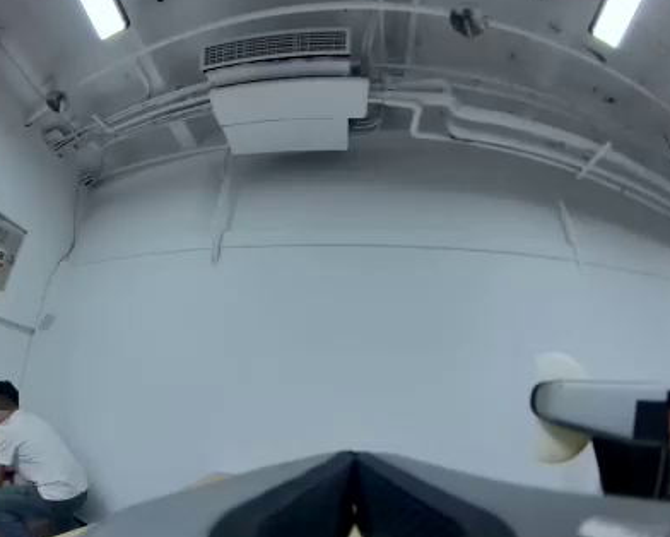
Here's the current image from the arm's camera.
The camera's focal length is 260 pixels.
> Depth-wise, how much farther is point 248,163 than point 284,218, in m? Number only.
0.28
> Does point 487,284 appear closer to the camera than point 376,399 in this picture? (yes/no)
No.
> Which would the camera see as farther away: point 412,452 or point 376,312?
point 376,312
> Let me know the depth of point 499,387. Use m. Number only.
1.12
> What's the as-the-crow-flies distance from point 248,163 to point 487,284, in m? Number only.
1.90
